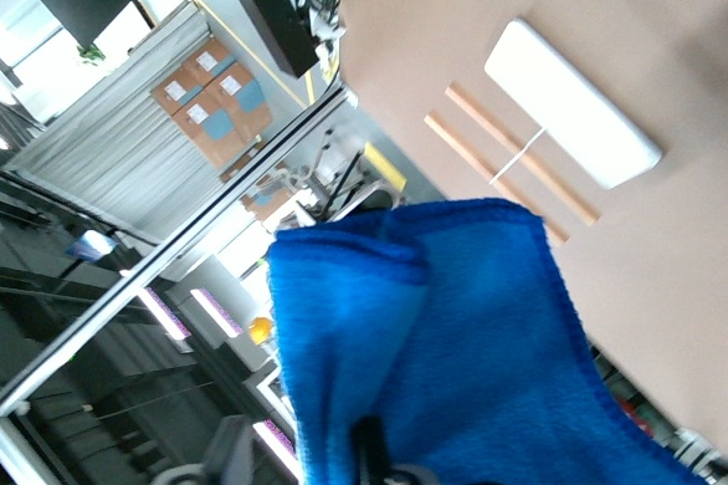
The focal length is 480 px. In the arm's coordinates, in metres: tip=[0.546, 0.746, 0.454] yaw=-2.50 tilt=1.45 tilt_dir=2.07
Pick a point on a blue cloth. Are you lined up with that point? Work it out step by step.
Blue cloth: at (425, 317)
Going straight down, the gripper lands at: (410, 341)
Error right in the image ≈ -0.002 m
Error up in the image ≈ -0.001 m
Image right, in the arm's axes = (cos(yaw), sin(yaw)) = (cos(-2.50), sin(-2.50)) = (-0.801, -0.598)
Image up, in the arm's axes = (-sin(yaw), cos(yaw)) = (0.598, -0.801)
Move = error right × image right + error up × image up = -0.002 × (-0.801, -0.598) + (-0.001) × (0.598, -0.801) = (0.001, 0.002) m
New position = tip + move = (0.546, 0.746) + (0.001, 0.002) = (0.547, 0.748) m
Length of the move = √(0.001² + 0.002²) = 0.002 m
Lined up (within 0.02 m)? 0.002 < 0.02, so yes
